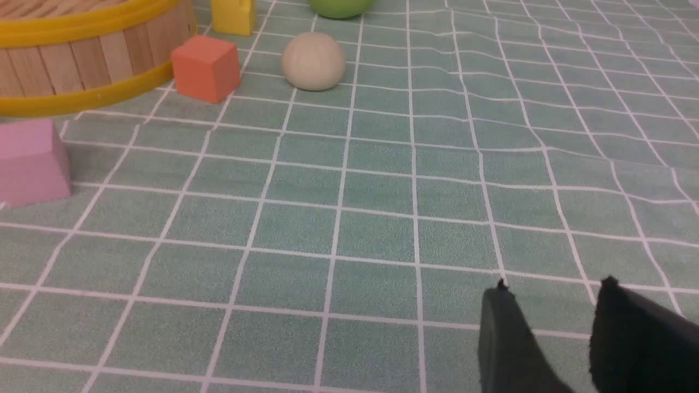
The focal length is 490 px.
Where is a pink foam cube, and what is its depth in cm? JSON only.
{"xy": [30, 160], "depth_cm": 28.2}
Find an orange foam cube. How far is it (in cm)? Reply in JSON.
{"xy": [206, 67], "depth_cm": 37.5}
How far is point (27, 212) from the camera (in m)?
0.297
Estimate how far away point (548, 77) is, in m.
0.453
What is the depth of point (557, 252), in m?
0.286
